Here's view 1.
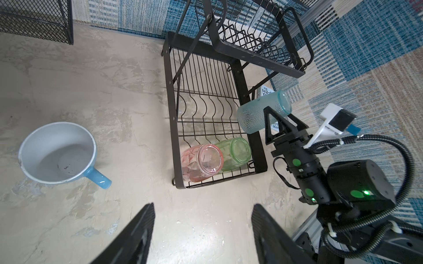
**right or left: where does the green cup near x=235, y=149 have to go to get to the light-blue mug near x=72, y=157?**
left

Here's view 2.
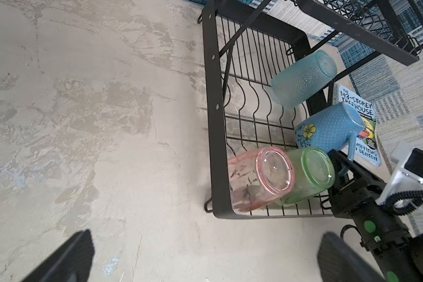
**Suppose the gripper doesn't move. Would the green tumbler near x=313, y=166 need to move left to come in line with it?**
yes

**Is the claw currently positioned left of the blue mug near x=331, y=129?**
yes

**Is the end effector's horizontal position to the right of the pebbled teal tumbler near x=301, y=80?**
no

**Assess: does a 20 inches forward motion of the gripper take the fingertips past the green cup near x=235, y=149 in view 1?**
yes

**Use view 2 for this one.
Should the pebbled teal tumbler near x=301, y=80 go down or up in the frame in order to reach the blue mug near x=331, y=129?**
down

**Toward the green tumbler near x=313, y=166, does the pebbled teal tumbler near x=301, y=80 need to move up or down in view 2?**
down

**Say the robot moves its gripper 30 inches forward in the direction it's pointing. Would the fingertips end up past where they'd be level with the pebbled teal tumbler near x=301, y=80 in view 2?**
yes

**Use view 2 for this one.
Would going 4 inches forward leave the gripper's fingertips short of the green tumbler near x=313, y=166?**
yes

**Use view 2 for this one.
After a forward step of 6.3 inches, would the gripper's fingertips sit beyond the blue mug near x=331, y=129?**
no

